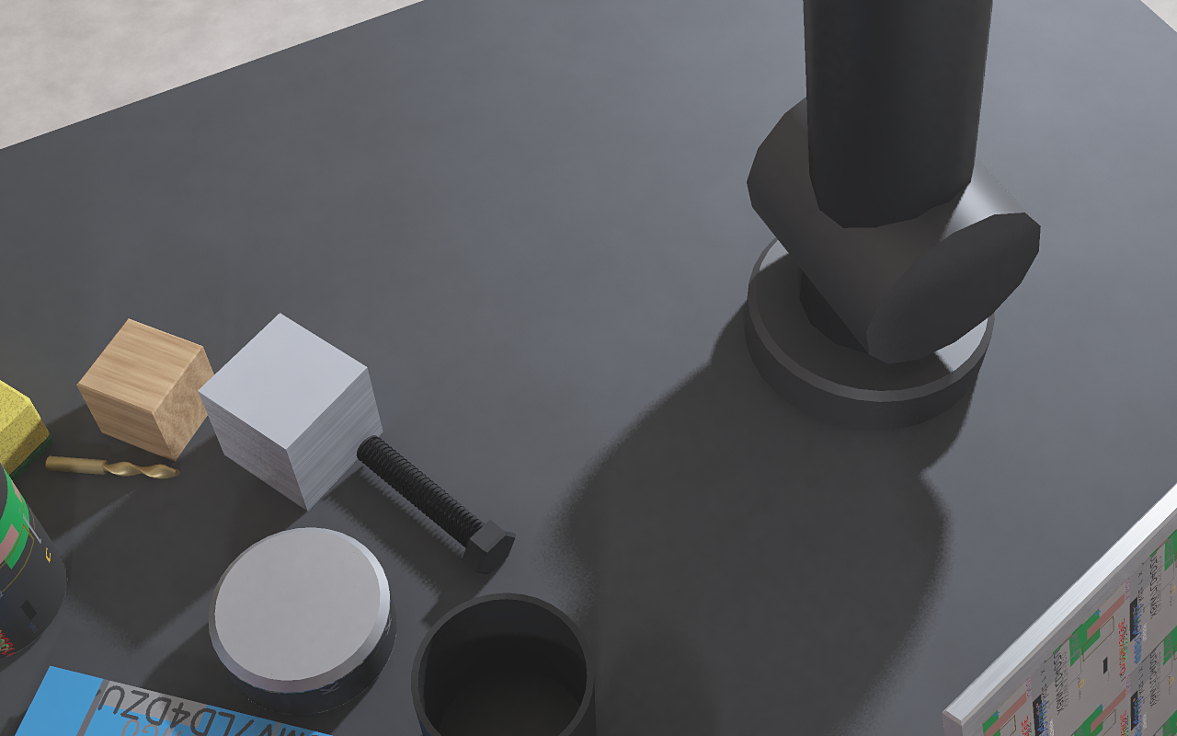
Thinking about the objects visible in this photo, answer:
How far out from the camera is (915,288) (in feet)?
2.224

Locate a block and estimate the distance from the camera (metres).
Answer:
(148, 389), 0.738 metres

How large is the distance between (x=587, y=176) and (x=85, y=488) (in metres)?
0.340

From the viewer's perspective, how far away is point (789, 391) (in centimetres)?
76.9

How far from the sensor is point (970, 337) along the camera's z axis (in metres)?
0.762

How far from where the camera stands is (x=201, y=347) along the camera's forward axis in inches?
29.69

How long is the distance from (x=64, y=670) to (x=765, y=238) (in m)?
0.444

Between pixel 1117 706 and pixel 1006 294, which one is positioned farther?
pixel 1006 294

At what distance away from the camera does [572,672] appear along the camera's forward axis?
66.0 centimetres

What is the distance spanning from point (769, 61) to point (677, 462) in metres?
0.310

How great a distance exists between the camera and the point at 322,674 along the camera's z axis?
2.163ft

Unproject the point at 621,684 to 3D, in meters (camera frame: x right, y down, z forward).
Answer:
(0.015, 0.150, 0.691)

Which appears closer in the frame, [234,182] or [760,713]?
[760,713]

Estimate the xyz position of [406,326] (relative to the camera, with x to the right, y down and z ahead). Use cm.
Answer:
(-10.2, -2.3, 81.7)

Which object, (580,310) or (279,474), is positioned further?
(580,310)

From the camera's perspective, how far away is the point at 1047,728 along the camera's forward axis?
1.634ft

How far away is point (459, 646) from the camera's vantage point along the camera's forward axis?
0.651m

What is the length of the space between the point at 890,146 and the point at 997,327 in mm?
222

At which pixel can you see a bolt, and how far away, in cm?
[439,507], 72.7 cm
